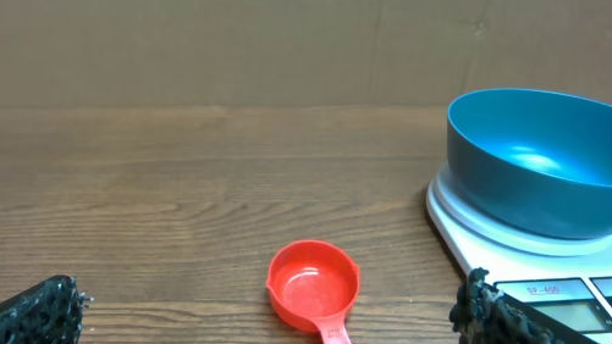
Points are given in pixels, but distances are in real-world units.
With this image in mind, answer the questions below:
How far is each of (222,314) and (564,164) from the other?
34.4cm

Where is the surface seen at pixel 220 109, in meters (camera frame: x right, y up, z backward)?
(-0.131, 0.096, -0.595)

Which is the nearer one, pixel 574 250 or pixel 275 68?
pixel 574 250

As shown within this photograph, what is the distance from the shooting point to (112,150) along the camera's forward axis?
47.8 centimetres

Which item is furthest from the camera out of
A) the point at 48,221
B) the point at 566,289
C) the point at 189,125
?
the point at 189,125

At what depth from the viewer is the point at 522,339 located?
7.8 centimetres

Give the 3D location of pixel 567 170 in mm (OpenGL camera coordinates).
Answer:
(246, 2, -393)

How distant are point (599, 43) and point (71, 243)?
0.743 m

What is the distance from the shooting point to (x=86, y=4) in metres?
0.507

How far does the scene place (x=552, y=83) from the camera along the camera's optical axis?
0.642 m

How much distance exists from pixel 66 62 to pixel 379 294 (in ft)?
1.748

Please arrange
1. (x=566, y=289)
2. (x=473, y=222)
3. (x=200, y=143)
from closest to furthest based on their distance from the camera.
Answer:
(x=566, y=289), (x=473, y=222), (x=200, y=143)

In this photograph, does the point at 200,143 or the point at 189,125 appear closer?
the point at 200,143

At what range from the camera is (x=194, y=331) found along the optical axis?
0.275 m

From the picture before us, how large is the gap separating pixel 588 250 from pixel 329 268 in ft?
0.636

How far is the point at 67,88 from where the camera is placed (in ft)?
1.862

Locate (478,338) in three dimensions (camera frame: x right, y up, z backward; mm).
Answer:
(39, -38, -94)

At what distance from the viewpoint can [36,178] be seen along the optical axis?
0.419 meters

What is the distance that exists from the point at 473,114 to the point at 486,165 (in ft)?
0.352

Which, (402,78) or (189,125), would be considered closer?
(189,125)

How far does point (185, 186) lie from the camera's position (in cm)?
42.1

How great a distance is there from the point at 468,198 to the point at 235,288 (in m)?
0.209

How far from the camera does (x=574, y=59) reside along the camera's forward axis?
0.624 meters
